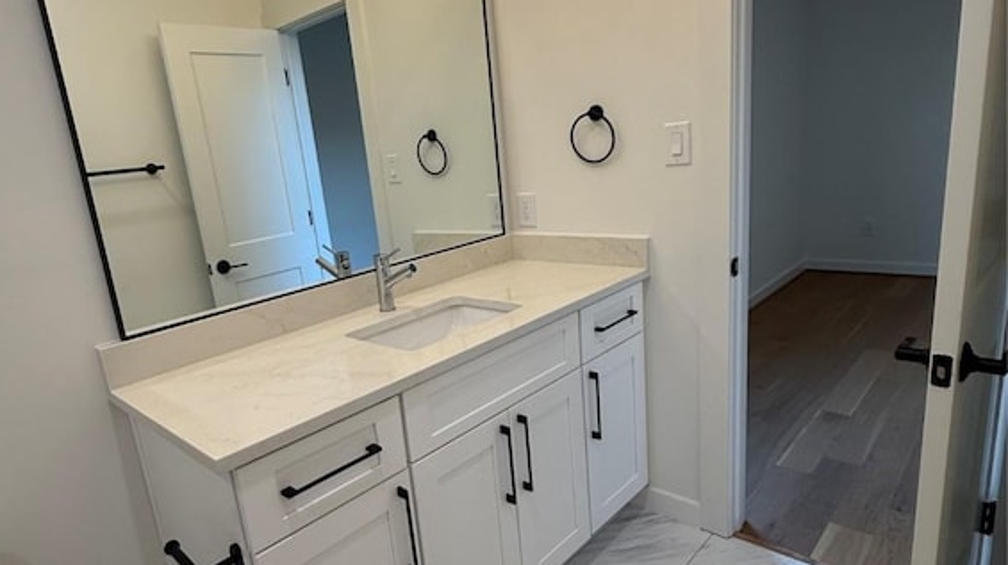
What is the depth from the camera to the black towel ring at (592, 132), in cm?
194.4
